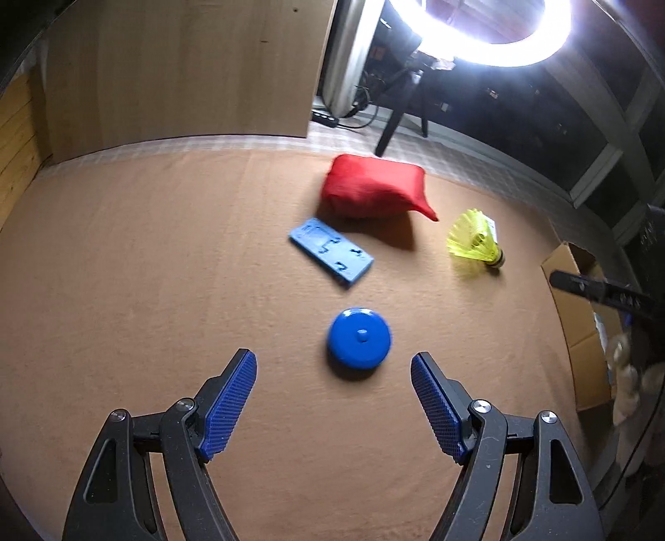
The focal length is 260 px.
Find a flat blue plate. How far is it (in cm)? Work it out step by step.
Location: (331, 251)
Endpoints: (301, 224), (363, 274)
Span in pixels = √((363 − 301)² + (274 − 224)²) = 80 px
Actual span ≈ 7.7 cm
Distance = focal length × actual span / span in pixels = 260 × 7.7 / 80 = 25.0 cm
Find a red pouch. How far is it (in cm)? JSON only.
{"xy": [374, 187], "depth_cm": 23.5}
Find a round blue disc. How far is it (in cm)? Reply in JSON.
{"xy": [359, 338], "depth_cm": 18.7}
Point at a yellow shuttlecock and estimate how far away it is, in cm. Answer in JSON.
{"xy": [476, 242], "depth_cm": 26.2}
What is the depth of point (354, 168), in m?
0.248
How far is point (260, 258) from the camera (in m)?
0.220
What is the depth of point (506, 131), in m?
0.455
